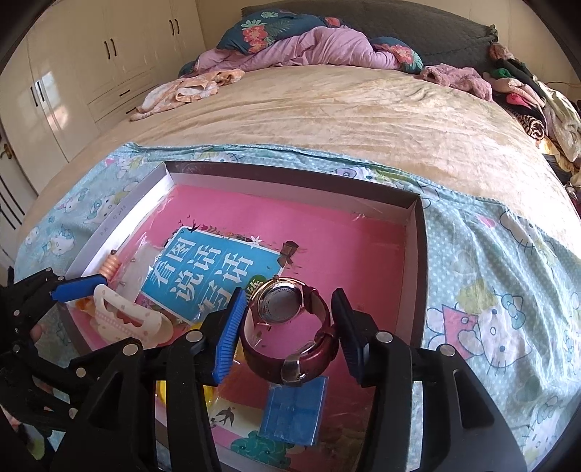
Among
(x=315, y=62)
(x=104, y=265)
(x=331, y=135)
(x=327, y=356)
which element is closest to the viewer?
(x=327, y=356)

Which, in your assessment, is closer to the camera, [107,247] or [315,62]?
[107,247]

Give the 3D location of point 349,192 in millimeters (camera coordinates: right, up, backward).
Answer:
(54, 41, -191)

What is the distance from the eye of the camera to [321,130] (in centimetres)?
33.4

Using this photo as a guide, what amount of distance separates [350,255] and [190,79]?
1045 millimetres

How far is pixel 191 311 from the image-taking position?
15.4 centimetres

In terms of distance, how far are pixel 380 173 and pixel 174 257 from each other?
0.24 m

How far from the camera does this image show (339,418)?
9.9 centimetres

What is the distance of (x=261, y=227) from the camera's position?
8.00 inches

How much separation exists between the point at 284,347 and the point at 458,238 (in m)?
0.19

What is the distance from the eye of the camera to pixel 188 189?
25.6 centimetres

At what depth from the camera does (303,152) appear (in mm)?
277

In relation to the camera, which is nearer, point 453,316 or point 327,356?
point 327,356

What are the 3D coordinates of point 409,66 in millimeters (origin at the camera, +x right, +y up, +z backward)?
(650, 926, -796)

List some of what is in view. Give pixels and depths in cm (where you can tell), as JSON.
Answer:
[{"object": "small blue box", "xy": [294, 410], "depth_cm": 8.8}, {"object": "dark red strap", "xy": [291, 327]}, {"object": "Hello Kitty cloth", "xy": [490, 291]}]

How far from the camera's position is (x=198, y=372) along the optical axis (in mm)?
57

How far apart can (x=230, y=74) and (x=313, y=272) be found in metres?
1.01

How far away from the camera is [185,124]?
1.491ft
